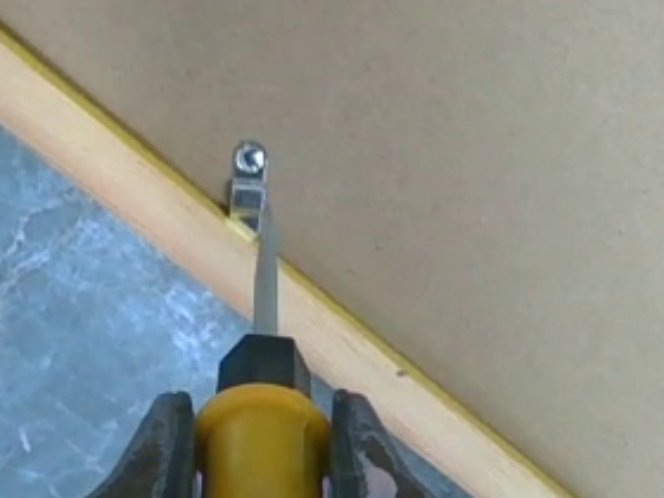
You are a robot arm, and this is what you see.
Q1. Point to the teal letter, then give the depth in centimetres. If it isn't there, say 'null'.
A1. null

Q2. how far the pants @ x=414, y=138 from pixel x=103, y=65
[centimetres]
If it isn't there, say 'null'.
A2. null

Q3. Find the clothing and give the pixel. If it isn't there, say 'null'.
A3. null

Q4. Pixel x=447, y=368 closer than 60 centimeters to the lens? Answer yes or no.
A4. Yes.

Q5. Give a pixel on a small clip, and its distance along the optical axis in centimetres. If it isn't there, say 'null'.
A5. x=250, y=167, 24.1 centimeters

